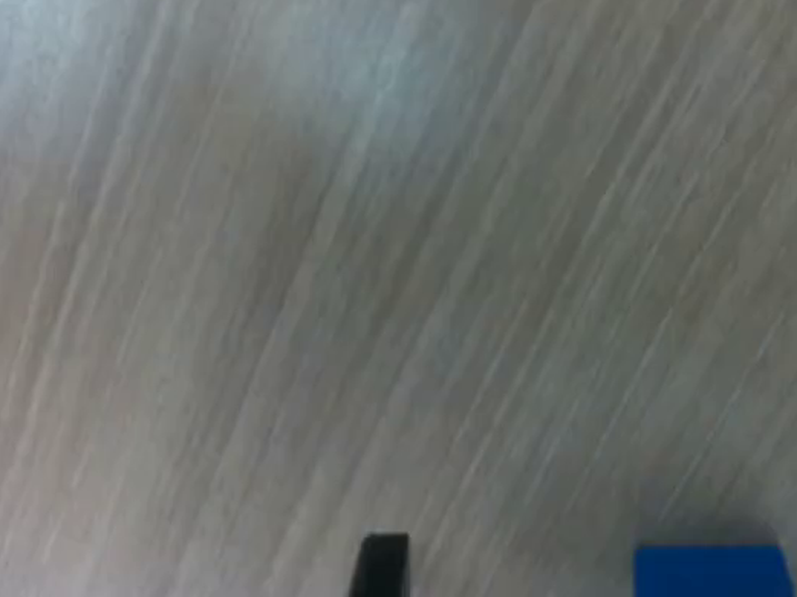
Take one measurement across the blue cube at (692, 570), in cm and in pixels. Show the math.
Real size: about 2.5 cm
Opposite edges: (634, 570), (788, 570)
Size in pixels = 788 - 634 = 154 px
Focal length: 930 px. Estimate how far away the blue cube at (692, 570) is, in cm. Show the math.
Depth = focal length * real size / size in pixels = 930 * 2.5 / 154 = 15.1 cm
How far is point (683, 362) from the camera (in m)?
0.158
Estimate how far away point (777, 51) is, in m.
0.142
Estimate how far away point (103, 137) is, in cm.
16.0
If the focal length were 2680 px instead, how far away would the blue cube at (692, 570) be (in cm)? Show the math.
Depth = focal length * real size / size in pixels = 2680 * 2.5 / 154 = 43.5 cm
